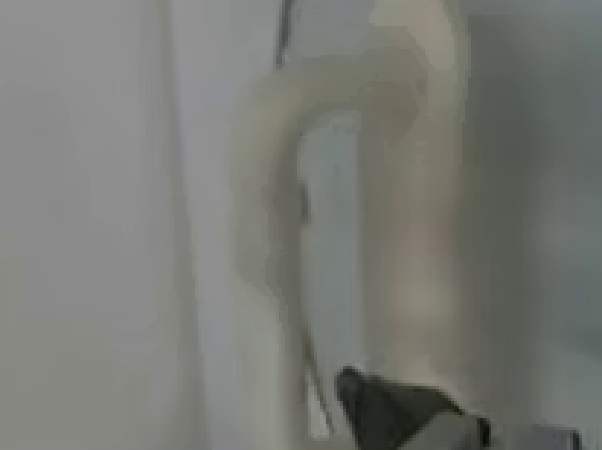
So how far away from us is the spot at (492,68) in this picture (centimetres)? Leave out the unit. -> 27.1
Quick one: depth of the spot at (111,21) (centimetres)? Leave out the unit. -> 50.9
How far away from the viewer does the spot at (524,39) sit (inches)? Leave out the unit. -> 10.1
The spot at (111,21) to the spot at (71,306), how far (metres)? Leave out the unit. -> 0.160
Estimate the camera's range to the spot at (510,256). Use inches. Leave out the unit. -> 11.5
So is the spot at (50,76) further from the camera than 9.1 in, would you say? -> yes
